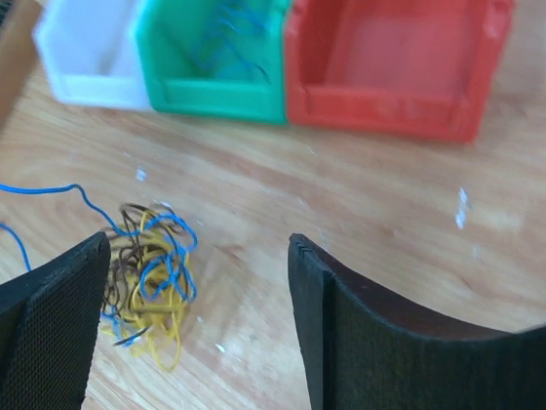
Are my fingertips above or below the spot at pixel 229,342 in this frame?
In the frame, the fingertips are above the spot at pixel 229,342.
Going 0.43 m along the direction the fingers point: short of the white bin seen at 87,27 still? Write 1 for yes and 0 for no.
0
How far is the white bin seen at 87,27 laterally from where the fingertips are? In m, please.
0.126 m left to line up with the white bin seen at 87,27.
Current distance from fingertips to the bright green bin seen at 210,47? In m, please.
Looks like 0.286 m.
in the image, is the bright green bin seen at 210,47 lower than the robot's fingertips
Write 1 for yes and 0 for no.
0.
